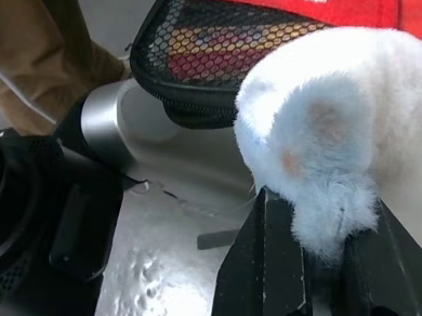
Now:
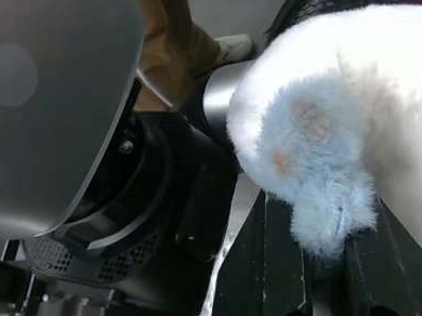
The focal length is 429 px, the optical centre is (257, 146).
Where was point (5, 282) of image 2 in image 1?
out of view
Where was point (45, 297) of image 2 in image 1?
out of view
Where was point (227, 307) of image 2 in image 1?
on the gripper
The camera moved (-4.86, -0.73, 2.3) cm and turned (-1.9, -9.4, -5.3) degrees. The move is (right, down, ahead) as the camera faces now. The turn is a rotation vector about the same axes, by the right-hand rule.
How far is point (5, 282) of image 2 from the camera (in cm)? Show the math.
In image 1: out of view, so can't triangulate
Estimated depth: about 80.0 cm
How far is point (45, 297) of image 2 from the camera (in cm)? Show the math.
In image 1: out of view, so can't triangulate
Estimated depth: about 86.5 cm
